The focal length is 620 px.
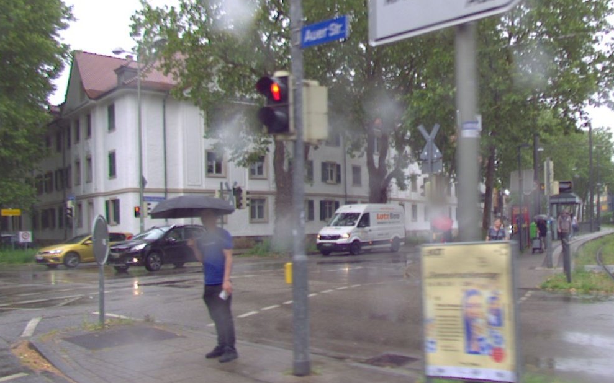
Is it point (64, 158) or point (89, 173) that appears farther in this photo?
point (64, 158)

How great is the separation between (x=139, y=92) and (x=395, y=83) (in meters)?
37.3

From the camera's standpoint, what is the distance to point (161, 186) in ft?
133

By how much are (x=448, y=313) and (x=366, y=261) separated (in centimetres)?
2110

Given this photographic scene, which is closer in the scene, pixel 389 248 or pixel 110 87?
pixel 389 248

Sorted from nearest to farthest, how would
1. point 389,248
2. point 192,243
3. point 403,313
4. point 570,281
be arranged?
1. point 192,243
2. point 403,313
3. point 570,281
4. point 389,248

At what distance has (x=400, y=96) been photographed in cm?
444

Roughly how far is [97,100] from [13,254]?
35.6 feet

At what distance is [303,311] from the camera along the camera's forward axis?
10105 mm

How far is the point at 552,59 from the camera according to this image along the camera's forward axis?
145 inches

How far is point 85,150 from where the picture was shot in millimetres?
45351

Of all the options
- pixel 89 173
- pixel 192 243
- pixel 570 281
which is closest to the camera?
pixel 192 243

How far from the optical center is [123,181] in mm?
40408

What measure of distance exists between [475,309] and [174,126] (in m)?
34.0

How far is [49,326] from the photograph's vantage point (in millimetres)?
9558

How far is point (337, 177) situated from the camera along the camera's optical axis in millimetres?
50271

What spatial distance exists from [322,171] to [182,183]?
1188 centimetres

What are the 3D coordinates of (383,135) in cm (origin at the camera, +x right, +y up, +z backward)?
(58, 40, -454)

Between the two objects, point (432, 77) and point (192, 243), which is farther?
point (192, 243)

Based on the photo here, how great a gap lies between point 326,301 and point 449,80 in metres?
7.46

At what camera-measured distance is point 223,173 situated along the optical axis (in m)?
42.7

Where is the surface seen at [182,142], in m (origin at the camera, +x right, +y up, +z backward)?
(-7.75, 2.97, -41.26)

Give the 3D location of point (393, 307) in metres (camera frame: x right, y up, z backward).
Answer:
(1.47, -1.89, -10.22)
